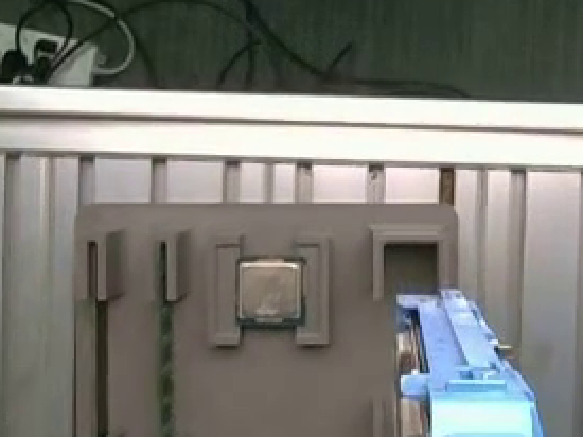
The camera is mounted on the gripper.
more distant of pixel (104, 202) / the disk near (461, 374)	Pixel (104, 202)
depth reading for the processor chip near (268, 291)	17.9 in
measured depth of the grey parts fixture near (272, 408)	18.5 in
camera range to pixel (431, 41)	49.6 in
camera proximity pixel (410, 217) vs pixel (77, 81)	Pixel (410, 217)
